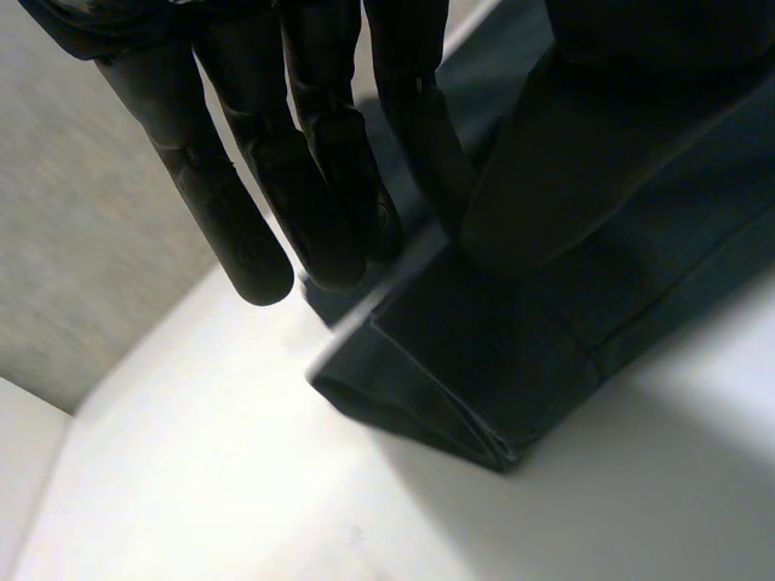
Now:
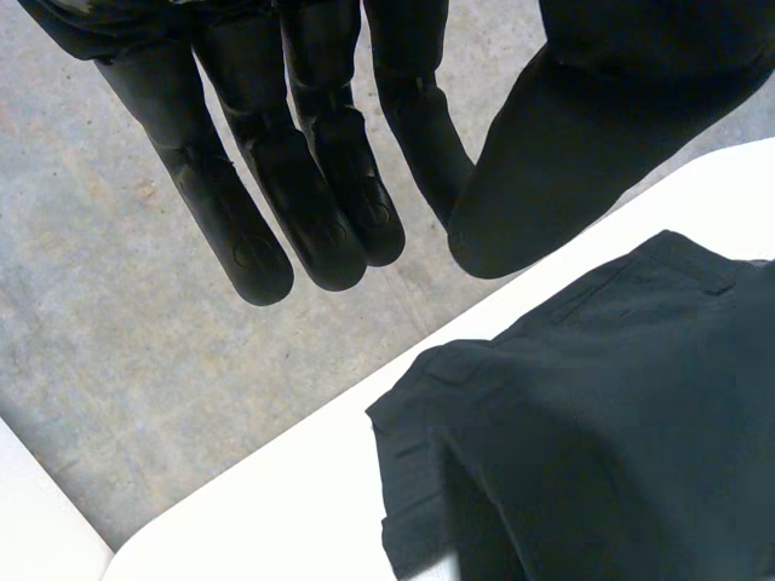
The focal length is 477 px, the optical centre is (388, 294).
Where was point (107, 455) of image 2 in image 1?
[26, 326]
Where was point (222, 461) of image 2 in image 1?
[158, 308]
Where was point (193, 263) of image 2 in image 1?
[41, 84]
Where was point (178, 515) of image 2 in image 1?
[126, 367]
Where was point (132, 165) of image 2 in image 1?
out of view
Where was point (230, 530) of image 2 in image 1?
[173, 359]
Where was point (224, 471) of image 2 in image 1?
[164, 318]
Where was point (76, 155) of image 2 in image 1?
out of view
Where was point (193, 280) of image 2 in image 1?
[50, 106]
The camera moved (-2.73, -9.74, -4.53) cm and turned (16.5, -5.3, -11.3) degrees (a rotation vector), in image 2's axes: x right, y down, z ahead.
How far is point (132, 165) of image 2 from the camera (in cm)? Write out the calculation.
In image 1: out of view, so can't triangulate
Depth by eye: about 64.7 cm
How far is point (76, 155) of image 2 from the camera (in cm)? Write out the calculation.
In image 1: out of view, so can't triangulate
Depth by eye: about 63.0 cm
